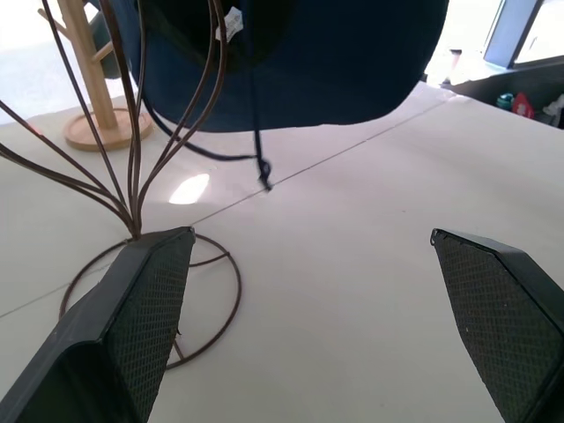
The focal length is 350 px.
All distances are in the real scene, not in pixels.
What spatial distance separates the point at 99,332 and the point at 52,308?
0.289 metres

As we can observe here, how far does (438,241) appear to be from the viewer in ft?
0.326

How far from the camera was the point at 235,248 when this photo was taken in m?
0.343

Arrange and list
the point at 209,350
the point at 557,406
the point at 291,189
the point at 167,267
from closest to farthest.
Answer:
1. the point at 557,406
2. the point at 167,267
3. the point at 209,350
4. the point at 291,189

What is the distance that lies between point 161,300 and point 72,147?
0.512 metres

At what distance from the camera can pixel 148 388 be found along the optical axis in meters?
0.070

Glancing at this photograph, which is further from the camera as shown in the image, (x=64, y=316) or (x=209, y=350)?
(x=209, y=350)

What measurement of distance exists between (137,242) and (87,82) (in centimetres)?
49.0

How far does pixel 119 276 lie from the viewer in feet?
0.224

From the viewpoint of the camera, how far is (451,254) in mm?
91

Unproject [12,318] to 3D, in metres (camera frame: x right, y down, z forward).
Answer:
(-0.220, 0.086, 0.281)

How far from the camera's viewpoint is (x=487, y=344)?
0.076 metres

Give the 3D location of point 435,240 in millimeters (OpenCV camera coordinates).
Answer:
(46, 8, 102)

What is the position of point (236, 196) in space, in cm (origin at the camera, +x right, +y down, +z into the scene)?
(-5.3, -2.0, 40.9)

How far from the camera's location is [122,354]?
0.200 feet

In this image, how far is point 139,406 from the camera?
2.60 inches

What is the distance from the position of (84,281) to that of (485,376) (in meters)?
0.323

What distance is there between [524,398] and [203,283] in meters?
0.273

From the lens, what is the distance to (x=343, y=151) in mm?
509

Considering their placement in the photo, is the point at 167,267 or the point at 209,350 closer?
the point at 167,267

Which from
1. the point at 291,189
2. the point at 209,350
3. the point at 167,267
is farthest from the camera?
the point at 291,189

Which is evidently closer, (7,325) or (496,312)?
(496,312)
